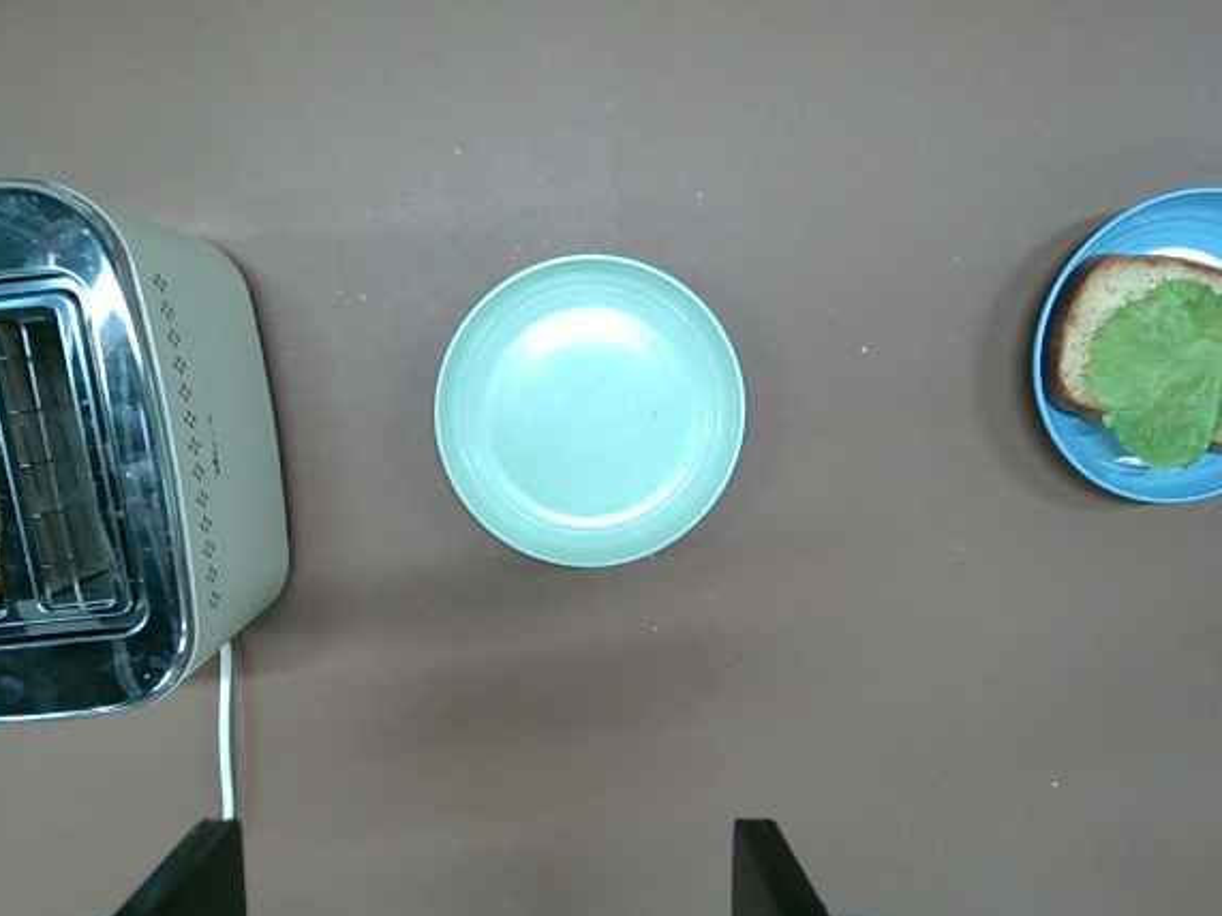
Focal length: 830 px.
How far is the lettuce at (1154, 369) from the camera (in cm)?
51.7
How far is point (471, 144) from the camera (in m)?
0.53
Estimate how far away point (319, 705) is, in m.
0.59
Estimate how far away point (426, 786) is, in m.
0.61
